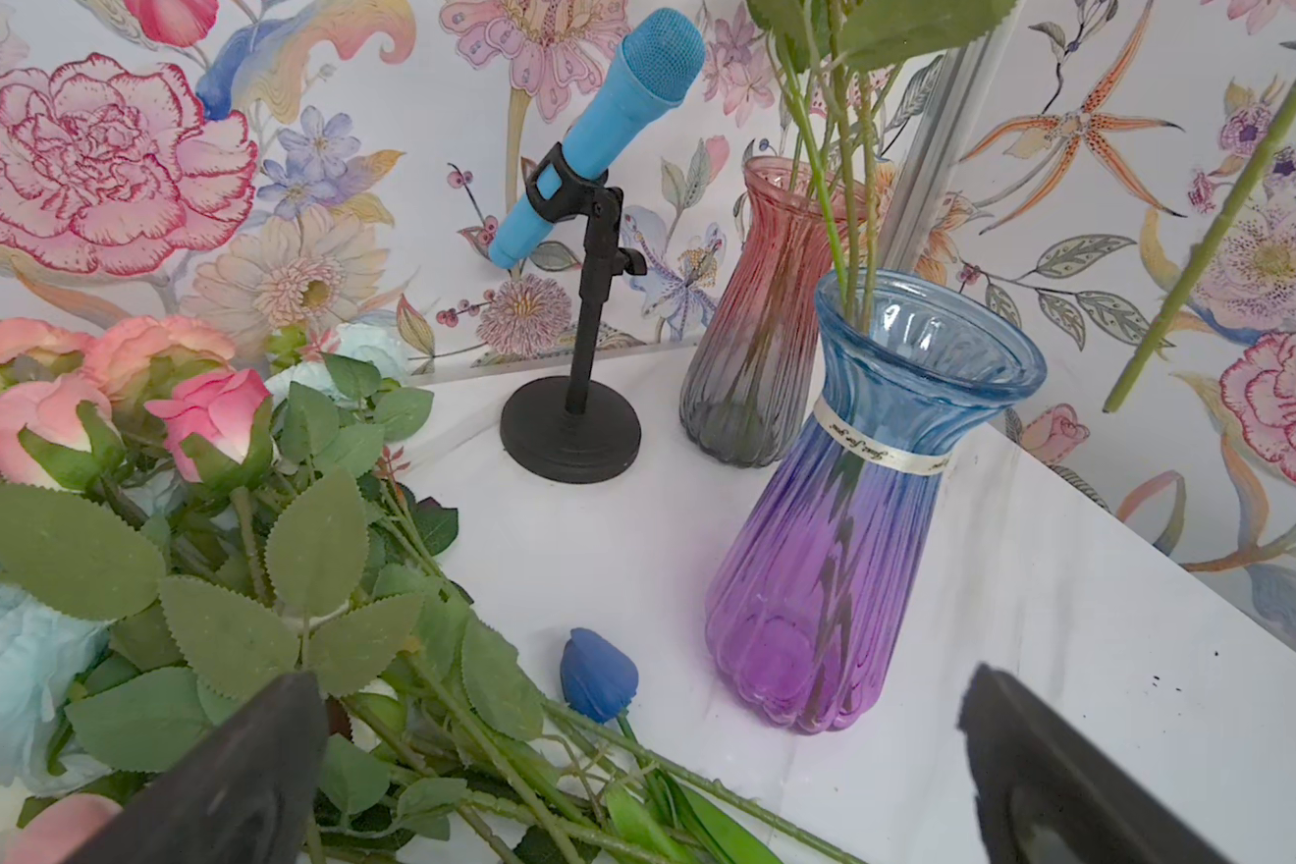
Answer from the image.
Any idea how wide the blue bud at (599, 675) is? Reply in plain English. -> Somewhere near 3.9 cm.
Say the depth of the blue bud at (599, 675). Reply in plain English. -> I'd say 32.8 cm.
